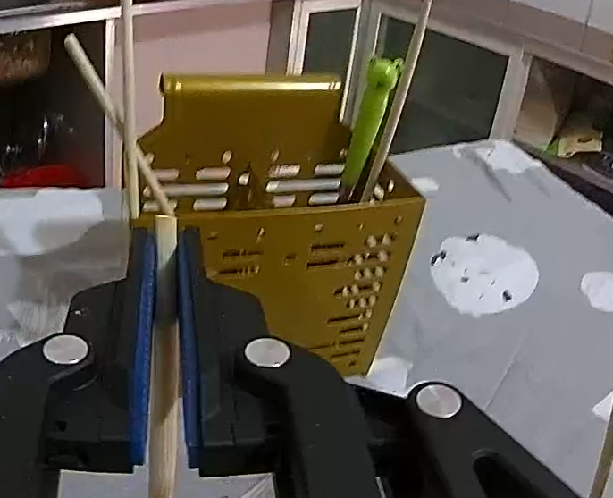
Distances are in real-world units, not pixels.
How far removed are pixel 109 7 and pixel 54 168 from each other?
1.681ft

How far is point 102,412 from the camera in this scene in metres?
0.069

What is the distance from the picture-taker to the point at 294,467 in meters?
0.062

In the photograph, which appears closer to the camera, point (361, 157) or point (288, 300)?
point (288, 300)

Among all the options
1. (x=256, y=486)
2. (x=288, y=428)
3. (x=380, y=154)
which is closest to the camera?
(x=288, y=428)

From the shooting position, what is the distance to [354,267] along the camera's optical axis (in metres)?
0.294

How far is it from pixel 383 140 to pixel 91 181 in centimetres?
110.8

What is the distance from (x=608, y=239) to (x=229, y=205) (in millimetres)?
421

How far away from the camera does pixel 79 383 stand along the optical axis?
72 millimetres

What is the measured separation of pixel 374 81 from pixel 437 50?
1365mm

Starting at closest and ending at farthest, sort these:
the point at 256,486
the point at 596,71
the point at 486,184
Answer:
the point at 256,486 → the point at 486,184 → the point at 596,71

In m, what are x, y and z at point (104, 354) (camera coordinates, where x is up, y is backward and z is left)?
(-0.017, -0.077, 0.029)

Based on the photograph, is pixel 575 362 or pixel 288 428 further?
pixel 575 362

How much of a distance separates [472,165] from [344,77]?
1.216m

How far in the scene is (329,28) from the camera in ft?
5.104

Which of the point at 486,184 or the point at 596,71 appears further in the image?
the point at 596,71

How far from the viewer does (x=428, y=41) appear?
1.544 metres

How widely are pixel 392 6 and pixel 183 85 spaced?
1.465 meters

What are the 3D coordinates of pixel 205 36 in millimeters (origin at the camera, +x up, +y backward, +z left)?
(525, -1280, 241)

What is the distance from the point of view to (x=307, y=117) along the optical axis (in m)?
0.317

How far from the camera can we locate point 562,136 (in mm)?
1459

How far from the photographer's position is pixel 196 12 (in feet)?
3.989

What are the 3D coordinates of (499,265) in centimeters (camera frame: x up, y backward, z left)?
(-2.2, -46.7, -16.9)
